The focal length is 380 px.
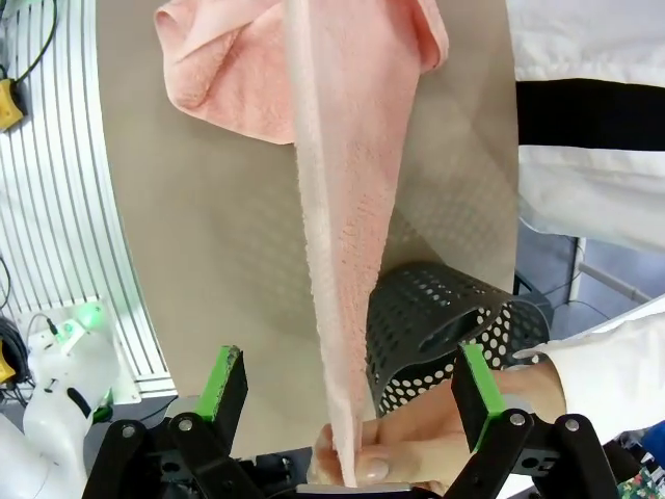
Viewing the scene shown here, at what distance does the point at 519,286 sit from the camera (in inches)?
55.55

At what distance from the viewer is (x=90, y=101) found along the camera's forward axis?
0.500 meters

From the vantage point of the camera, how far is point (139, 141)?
16.62 inches

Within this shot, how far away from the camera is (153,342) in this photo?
0.654m

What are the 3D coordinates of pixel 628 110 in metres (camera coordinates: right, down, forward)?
(0.349, -0.172, 0.326)

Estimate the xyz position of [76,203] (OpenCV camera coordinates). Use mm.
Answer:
(-457, -90, 545)

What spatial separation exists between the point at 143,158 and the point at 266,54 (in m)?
0.204

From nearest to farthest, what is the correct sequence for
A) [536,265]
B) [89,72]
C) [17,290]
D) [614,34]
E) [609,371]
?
[609,371]
[614,34]
[89,72]
[17,290]
[536,265]

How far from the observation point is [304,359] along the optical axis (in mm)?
569

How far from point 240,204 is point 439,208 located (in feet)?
0.925

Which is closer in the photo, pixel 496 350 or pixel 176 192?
pixel 176 192

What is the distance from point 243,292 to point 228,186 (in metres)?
0.150

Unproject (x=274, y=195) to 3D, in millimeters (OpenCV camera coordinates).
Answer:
(-80, -76, 482)

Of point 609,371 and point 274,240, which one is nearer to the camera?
point 609,371

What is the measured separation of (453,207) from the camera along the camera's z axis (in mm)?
538

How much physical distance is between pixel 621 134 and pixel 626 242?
16.1 centimetres

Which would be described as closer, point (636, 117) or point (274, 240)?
point (636, 117)

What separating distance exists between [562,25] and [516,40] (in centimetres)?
9.1

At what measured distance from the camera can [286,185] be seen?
48.2 cm

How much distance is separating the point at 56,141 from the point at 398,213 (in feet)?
1.945

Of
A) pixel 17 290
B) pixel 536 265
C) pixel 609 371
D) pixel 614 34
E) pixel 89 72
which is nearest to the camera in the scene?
pixel 609 371

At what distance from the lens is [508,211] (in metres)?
0.559

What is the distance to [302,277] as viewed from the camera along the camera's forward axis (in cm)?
52.6
